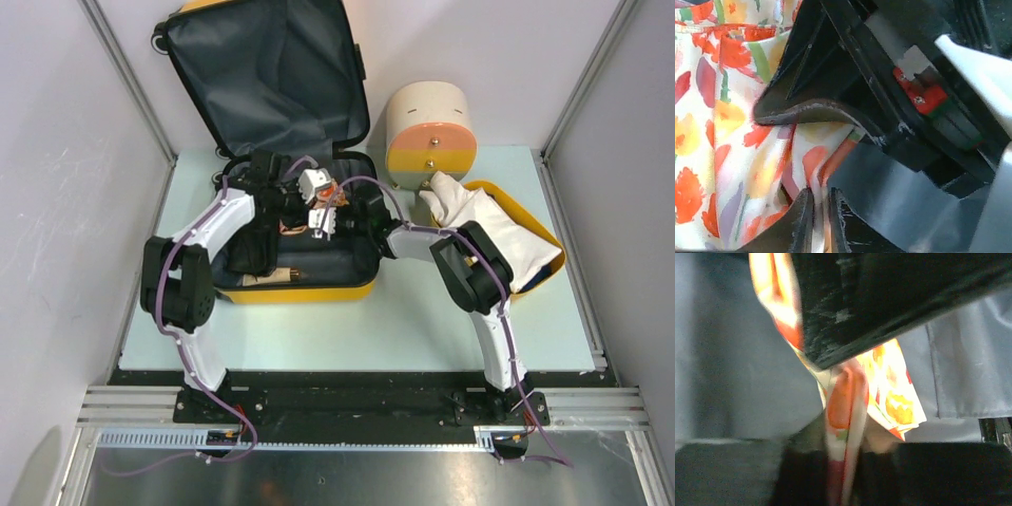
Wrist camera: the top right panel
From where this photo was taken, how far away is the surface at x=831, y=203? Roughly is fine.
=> 12 cm
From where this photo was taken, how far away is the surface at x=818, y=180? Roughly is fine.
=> 15 cm
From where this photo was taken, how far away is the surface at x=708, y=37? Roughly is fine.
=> 21 cm
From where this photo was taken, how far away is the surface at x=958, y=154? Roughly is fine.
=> 10 cm
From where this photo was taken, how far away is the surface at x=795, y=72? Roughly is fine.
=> 15 cm
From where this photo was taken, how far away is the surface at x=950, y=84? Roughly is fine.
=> 9 cm
